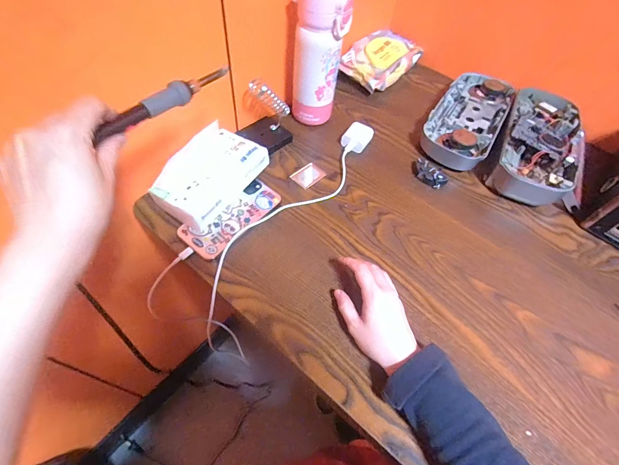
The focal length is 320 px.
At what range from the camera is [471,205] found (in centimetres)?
52.4

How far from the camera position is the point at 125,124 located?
0.27m

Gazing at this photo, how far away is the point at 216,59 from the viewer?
521 millimetres

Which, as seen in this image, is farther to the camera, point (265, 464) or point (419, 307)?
point (265, 464)

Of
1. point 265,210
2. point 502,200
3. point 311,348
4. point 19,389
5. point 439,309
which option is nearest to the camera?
point 19,389

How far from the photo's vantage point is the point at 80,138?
21.6 cm

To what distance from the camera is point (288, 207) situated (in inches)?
18.98

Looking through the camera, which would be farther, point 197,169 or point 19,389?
point 197,169

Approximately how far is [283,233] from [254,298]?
0.341 ft

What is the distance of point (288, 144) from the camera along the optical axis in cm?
55.7

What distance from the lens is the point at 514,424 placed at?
34.8 centimetres

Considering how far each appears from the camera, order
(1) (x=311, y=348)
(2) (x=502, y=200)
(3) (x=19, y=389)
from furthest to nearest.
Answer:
(2) (x=502, y=200)
(1) (x=311, y=348)
(3) (x=19, y=389)

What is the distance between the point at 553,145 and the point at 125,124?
604 mm

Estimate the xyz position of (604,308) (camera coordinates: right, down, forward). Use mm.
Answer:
(402, 103, 438)

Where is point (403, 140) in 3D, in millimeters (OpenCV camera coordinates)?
(174, -171, 595)

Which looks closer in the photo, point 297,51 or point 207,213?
point 207,213

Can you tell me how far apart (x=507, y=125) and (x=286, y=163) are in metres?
0.41

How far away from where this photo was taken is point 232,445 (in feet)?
3.08

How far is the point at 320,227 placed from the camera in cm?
47.1

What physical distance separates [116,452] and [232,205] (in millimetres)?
840

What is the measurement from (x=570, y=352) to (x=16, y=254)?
561 mm

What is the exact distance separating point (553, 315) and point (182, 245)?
1.649 feet

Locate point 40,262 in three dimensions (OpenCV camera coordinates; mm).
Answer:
(-172, 19, 205)
